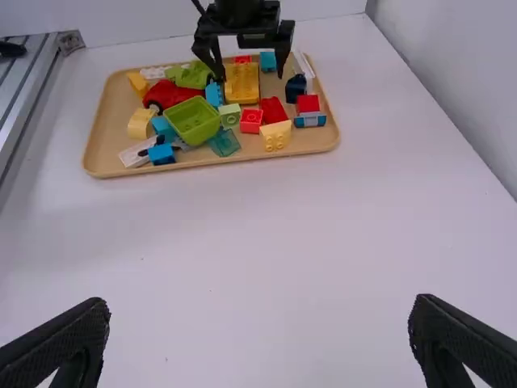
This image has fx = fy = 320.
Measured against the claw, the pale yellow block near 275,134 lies right.
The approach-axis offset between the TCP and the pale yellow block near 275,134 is 36.8 cm.
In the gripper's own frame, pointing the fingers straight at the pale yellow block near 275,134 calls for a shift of 2.0 cm right and 4.2 cm down.
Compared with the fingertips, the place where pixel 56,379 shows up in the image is lower.
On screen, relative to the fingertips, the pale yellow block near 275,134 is higher.
